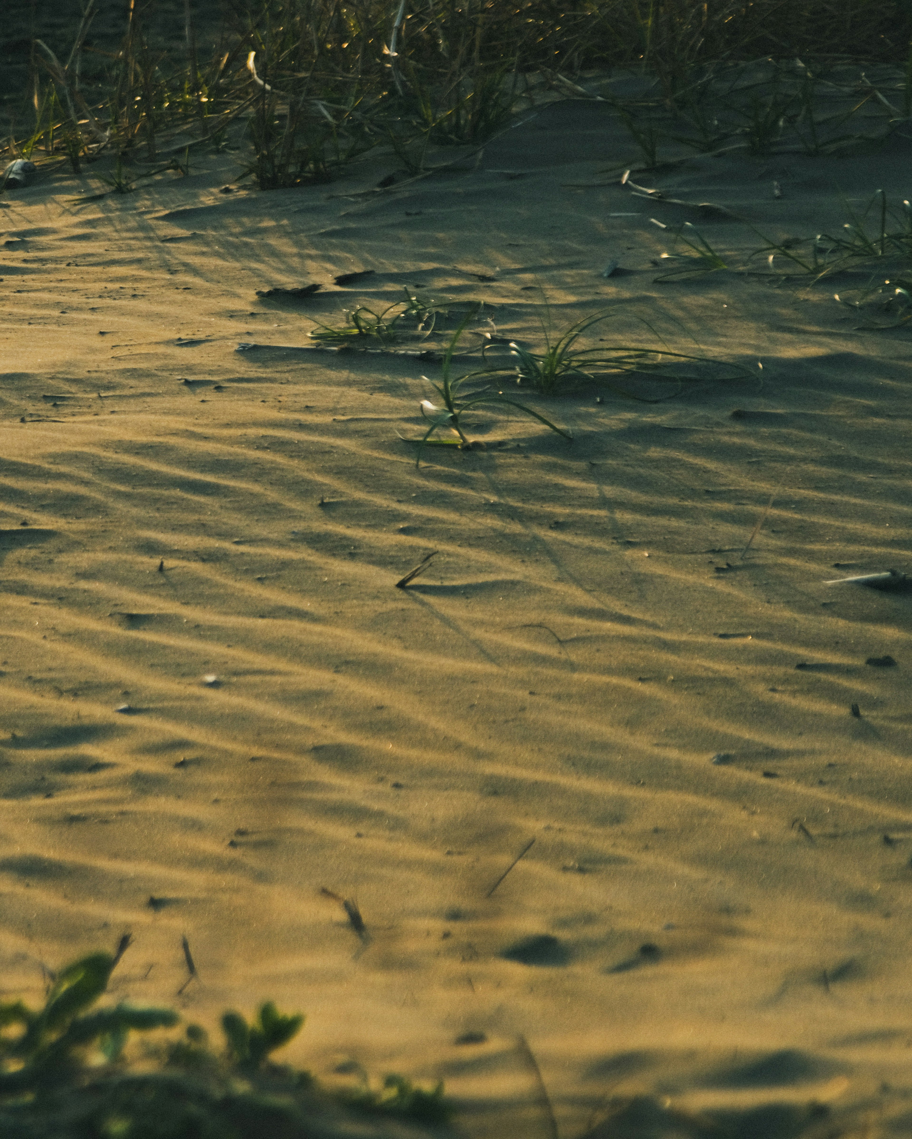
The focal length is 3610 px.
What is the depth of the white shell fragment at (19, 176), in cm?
607.5
